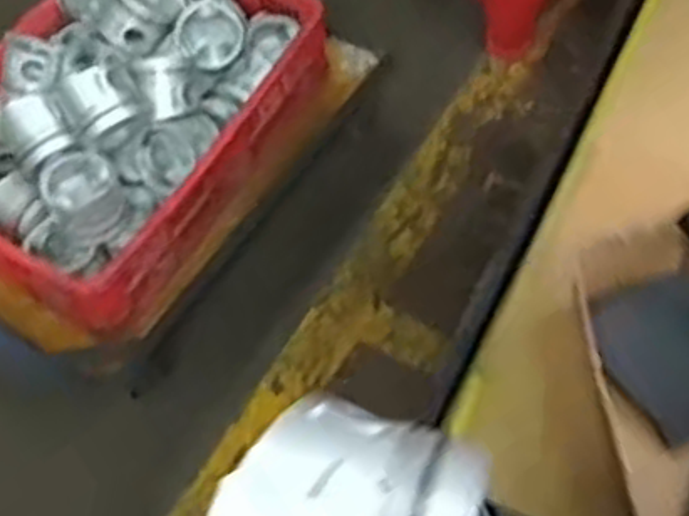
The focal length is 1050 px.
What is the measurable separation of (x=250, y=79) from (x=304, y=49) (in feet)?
0.33

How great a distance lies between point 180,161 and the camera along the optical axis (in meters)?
1.51

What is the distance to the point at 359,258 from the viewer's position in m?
1.67

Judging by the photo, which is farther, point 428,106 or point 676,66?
point 428,106

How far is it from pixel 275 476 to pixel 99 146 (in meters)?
1.09

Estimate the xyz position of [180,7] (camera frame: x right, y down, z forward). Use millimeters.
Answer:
(-252, -385, 1586)

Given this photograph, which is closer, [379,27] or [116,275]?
[116,275]

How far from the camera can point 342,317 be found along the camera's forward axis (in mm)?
1650

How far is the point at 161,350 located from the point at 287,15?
0.55 m

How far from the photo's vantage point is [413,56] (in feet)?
5.94

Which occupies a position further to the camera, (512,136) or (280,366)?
(512,136)

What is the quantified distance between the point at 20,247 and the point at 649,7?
3.030 ft

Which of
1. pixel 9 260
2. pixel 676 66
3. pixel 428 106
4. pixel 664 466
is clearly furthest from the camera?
pixel 428 106

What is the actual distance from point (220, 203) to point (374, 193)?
27.5cm

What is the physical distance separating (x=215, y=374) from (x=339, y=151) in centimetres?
40.0

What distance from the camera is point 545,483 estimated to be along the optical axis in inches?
26.14

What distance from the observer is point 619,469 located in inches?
26.27

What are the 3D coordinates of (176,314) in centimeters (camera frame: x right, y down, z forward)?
(-24.4, 7.9, 155.6)

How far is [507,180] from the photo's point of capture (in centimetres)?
174.1

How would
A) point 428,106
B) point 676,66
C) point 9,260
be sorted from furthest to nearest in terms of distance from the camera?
point 428,106
point 9,260
point 676,66

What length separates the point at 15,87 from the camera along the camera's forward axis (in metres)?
1.56

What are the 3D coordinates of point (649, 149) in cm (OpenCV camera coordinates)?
(23.7, -8.4, 79.9)

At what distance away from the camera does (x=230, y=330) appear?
1.60m
